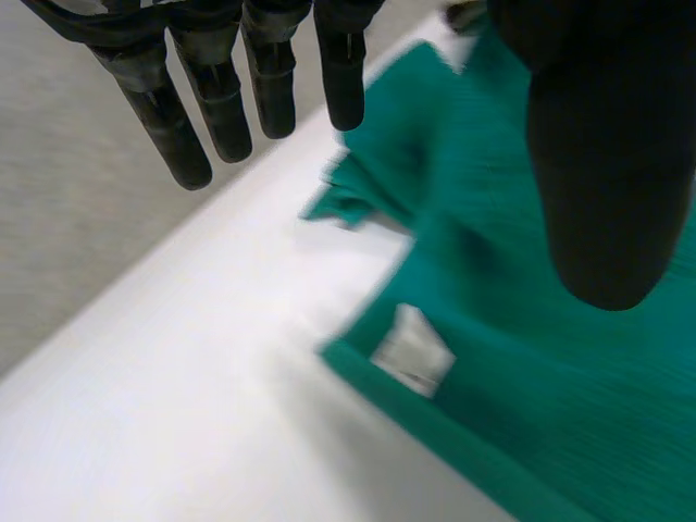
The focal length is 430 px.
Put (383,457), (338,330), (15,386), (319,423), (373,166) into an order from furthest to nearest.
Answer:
1. (15,386)
2. (373,166)
3. (338,330)
4. (319,423)
5. (383,457)

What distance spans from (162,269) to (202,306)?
8.23 inches

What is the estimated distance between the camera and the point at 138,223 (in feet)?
2.349

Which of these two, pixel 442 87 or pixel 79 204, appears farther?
pixel 79 204

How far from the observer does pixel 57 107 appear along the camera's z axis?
0.620 metres

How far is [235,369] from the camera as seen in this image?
1.137 ft

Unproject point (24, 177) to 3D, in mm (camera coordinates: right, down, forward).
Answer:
(-475, -127, 619)

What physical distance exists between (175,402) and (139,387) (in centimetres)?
7.3

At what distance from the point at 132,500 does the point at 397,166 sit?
1.076 feet

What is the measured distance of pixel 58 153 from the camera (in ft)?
2.078

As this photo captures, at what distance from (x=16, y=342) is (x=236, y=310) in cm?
48.5

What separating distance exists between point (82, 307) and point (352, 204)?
0.546 m

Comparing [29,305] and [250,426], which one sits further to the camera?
[29,305]

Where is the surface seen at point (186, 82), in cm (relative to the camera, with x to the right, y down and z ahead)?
(-26.9, -30.2, 70.2)

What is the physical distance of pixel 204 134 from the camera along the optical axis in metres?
0.736

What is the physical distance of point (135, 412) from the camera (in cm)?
37.7

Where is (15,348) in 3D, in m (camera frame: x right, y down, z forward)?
(-0.522, 0.132, 0.663)

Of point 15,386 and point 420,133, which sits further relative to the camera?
point 15,386

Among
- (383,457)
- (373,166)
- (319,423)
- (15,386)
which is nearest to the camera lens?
(383,457)

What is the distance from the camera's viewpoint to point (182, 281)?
547 millimetres

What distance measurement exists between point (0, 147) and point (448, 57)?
66.0 cm

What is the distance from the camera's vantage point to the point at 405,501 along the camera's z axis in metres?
0.202

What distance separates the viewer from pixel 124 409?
390 mm
